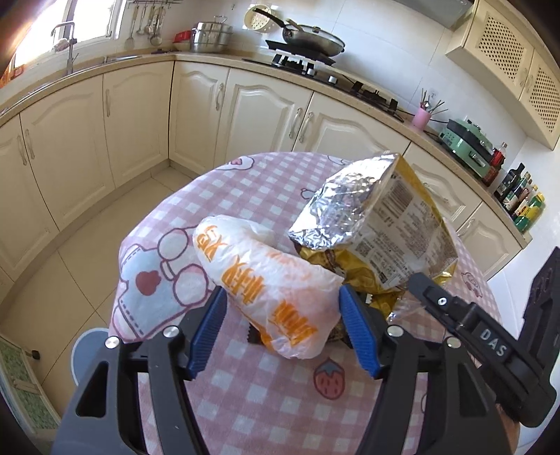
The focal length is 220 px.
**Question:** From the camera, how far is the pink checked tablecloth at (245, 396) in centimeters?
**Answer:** about 10.7 cm

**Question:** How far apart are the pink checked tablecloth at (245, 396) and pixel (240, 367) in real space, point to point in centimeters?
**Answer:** about 2.1 cm

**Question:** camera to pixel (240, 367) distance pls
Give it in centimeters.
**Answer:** about 12.0 cm

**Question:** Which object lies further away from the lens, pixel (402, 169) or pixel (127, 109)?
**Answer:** pixel (127, 109)

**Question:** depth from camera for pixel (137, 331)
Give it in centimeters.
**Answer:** about 11.0 cm

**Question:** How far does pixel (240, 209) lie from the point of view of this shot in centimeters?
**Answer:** about 21.6 cm

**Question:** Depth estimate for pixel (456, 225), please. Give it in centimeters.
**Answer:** about 70.0 cm

